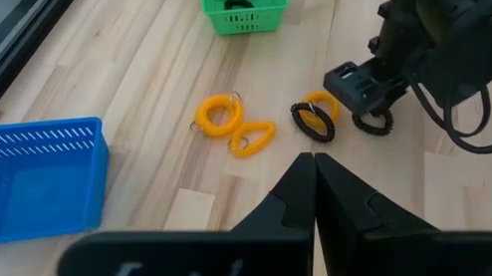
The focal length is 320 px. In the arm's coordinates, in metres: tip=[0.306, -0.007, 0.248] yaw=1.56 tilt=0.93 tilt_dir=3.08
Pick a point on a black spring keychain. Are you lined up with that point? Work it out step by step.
Black spring keychain: pixel (324, 138)
Spot straight below the gripper: (279, 272)
Gap right in the picture ≈ 0.051 m
Gap up in the picture ≈ 0.144 m
Picture right, in the arm's axes = (cos(yaw), sin(yaw)) = (cos(1.56), sin(1.56)) = (0.011, 1.000)
Picture up, in the arm's axes = (-sin(yaw), cos(yaw)) = (-1.000, 0.011)
Move = gap right · picture right + gap up · picture up = 0.051 · (0.011, 1.000) + 0.144 · (-1.000, 0.011) = (-0.143, 0.053) m
Goal = tip + move = (0.306, -0.007) + (-0.143, 0.053) = (0.163, 0.046) m
Length of the move = √((-0.143)² + 0.053²) = 0.153 m
Lined up (within 0.02 m)? 0.153 ≥ 0.02, so no
